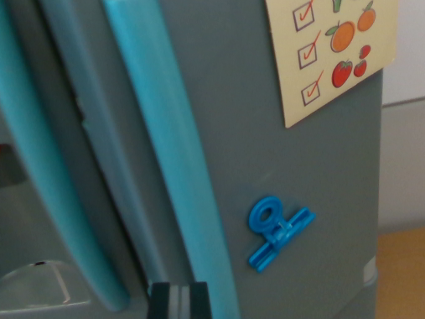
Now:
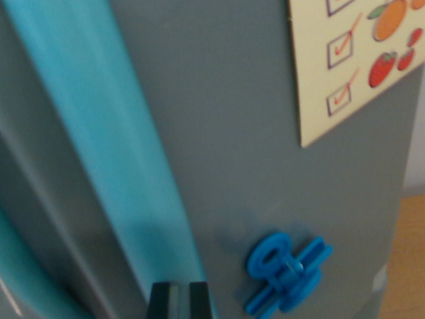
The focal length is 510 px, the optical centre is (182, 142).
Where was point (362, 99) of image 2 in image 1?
[329, 95]
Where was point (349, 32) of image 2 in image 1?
[313, 43]
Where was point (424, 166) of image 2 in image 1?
[423, 201]
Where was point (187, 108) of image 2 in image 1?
[204, 84]
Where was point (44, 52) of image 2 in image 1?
[124, 34]
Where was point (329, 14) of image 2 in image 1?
[297, 30]
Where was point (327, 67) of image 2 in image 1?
[299, 67]
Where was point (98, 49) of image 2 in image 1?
[154, 33]
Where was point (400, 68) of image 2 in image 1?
[356, 74]
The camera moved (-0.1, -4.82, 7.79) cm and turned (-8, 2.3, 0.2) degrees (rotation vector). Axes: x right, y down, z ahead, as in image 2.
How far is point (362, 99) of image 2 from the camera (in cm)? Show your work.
Same point in image 1: (329, 95)
Lens distortion: small
With the camera's turn undone = (329, 95) rotated by (8, -2.3, -0.2) degrees = (310, 22)
Disparity in y = 22 - 99 = -77 px
Pixels from centre = 22 - 142 = -120 px
Depth = (focal length * move down - pixels from centre * move ahead) / disparity = (510 * (-4.82) - (-120) * 7.79) / (-77) = (-2458.2 - (-934.8)) / (-77) = -1523.4 / (-77) = 19.8 cm
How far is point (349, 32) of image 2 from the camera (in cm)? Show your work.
Same point in image 1: (313, 43)
Lens distortion: small
With the camera's turn undone = (313, 43) rotated by (8, -2.3, -0.2) degrees = (295, -33)
Disparity in y = -33 - 32 = -65 px
Pixels from centre = -33 - 142 = -175 px
Depth = (focal length * move down - pixels from centre * move ahead) / disparity = (510 * (-4.82) - (-175) * 7.79) / (-65) = (-2458.2 - (-1363.25)) / (-65) = -1094.95 / (-65) = 16.8 cm
